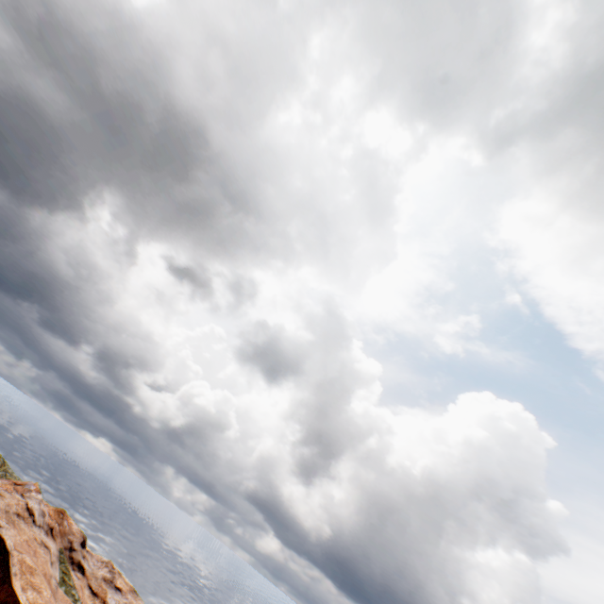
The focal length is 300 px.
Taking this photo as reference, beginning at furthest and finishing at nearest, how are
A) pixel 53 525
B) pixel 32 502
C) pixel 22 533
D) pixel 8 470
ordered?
pixel 8 470 > pixel 53 525 > pixel 32 502 > pixel 22 533

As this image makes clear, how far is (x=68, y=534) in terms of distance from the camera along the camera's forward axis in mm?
35594

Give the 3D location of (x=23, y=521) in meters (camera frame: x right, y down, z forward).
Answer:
(-27.00, 21.24, 29.23)

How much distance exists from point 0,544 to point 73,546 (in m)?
18.6

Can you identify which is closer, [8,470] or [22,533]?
[22,533]

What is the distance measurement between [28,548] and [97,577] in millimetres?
14493

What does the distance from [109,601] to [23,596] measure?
21.8 m

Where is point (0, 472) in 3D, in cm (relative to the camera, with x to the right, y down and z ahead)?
(-3597, 2032, 3603)

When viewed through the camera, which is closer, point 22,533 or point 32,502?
point 22,533

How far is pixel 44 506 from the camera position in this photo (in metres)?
33.0

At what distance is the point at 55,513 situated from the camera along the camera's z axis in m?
35.5

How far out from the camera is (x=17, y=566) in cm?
2333

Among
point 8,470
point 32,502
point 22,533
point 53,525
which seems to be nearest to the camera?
point 22,533

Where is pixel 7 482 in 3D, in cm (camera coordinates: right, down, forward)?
(-3232, 1980, 3309)

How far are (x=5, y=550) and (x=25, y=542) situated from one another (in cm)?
836

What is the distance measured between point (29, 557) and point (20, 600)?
754cm

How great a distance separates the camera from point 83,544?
37125 millimetres

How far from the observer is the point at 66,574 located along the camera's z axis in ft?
108

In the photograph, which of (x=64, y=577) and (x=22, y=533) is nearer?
(x=22, y=533)

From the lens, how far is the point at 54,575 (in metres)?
30.5

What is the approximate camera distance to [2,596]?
20.4m

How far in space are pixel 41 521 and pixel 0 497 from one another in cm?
625

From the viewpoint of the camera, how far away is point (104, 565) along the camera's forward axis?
128 feet
